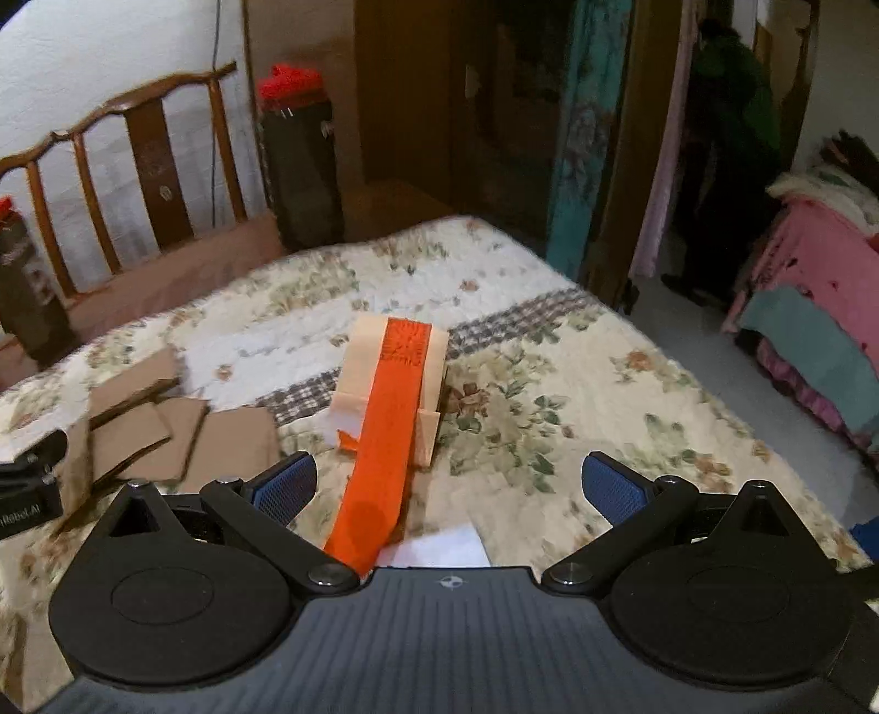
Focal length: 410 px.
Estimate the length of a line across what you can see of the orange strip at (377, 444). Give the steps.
Actual span: about 2.4 cm
Opposite edges: (358, 439), (409, 453)
Span in pixels = sqrt((409 - 358)^2 + (453 - 439)^2) = 53 px
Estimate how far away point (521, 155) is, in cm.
70.8
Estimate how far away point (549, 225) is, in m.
0.914
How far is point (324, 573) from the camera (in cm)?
5.6
